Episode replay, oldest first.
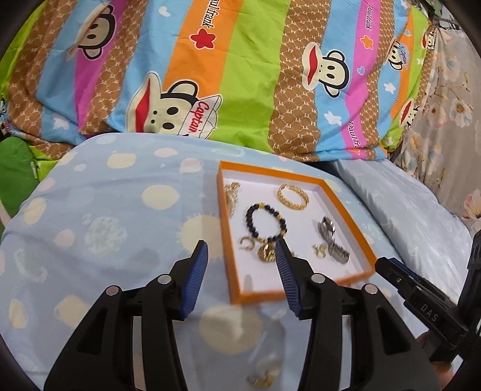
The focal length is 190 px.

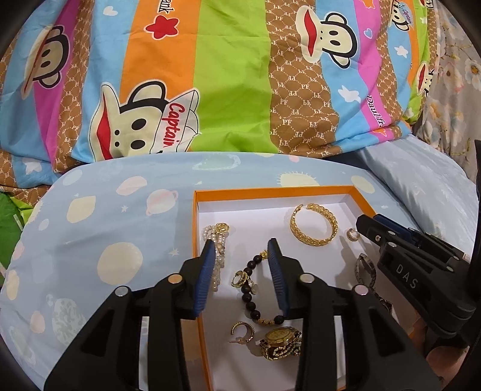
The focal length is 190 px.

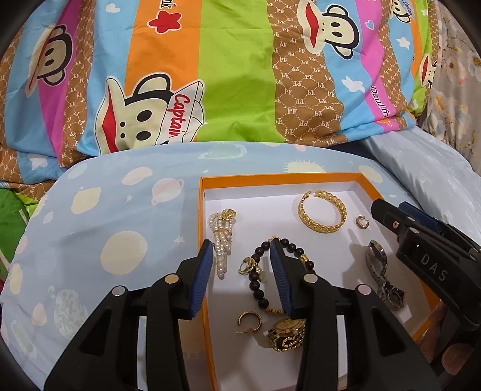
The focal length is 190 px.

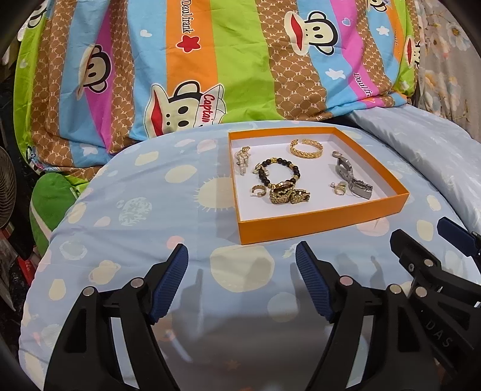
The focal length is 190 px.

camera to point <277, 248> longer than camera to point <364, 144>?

No

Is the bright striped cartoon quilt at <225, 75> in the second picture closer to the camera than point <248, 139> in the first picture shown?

Yes

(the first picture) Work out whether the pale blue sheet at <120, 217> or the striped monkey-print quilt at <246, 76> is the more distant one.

The striped monkey-print quilt

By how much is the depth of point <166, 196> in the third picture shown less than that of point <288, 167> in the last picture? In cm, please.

6.3cm

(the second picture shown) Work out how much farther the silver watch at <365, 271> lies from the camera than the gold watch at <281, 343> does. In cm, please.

4.7cm

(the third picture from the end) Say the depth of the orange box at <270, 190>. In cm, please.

19.9cm

